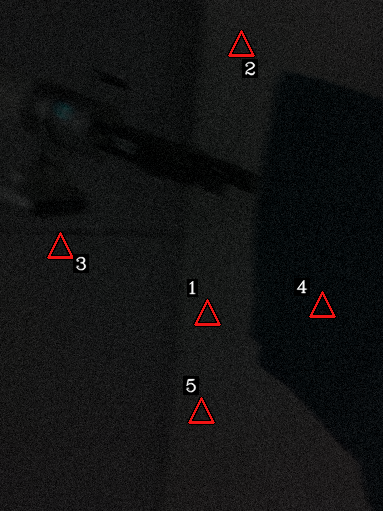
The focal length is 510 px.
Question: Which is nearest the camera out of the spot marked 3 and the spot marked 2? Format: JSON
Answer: {"estimate": "spot marked 2"}

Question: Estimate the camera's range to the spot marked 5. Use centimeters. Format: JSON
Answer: {"estimate_cm": 75.9}

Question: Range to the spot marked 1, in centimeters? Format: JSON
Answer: {"estimate_cm": 73.8}

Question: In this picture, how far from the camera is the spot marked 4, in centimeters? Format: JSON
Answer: {"estimate_cm": 43.1}

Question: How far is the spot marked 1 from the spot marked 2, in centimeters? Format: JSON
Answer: {"estimate_cm": 35.6}

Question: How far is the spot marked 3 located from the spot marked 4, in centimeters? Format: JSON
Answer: {"estimate_cm": 48.6}

